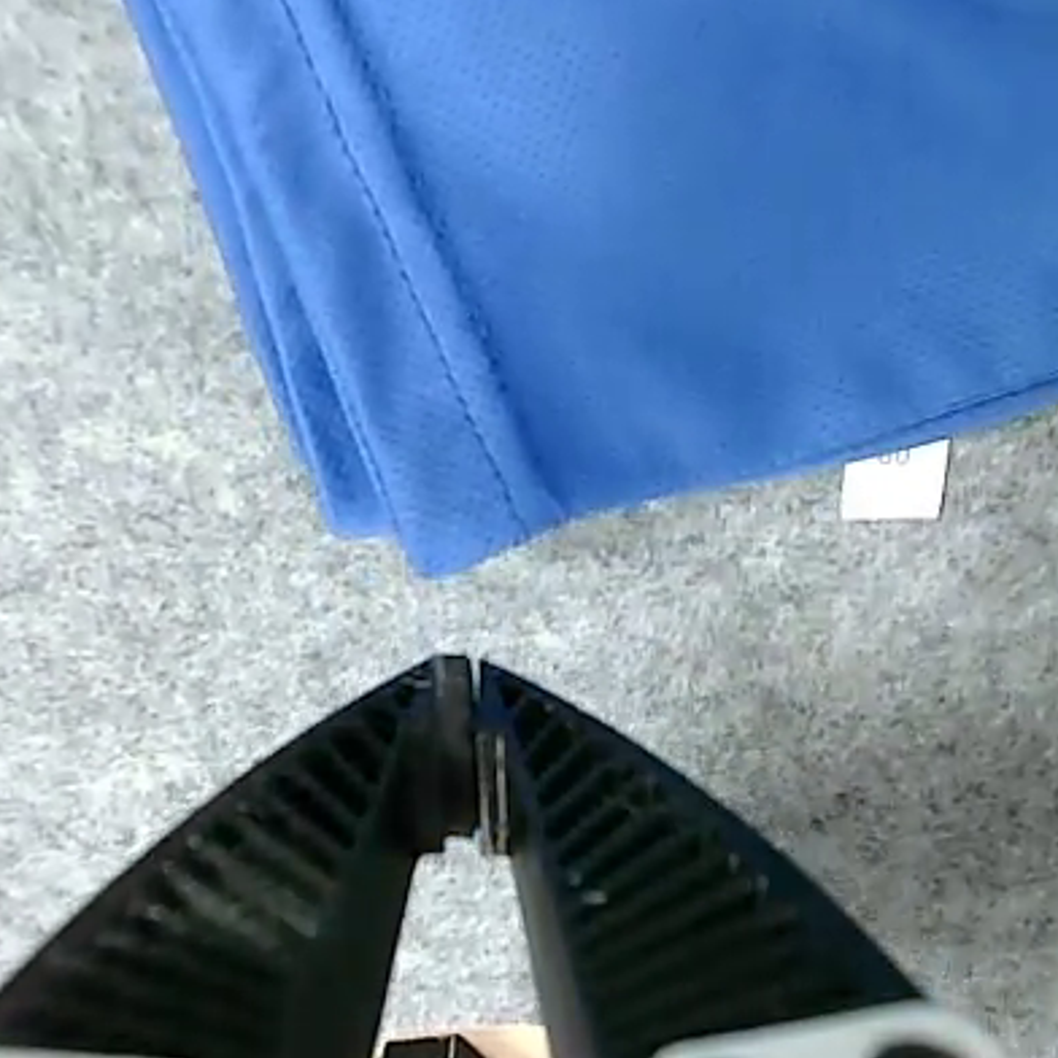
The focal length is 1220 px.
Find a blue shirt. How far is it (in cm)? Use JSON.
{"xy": [770, 130], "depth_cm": 15.4}
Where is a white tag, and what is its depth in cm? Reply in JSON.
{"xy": [897, 481], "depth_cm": 17.2}
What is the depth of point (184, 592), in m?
0.182
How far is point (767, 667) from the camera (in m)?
0.184
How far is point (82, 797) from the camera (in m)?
0.196
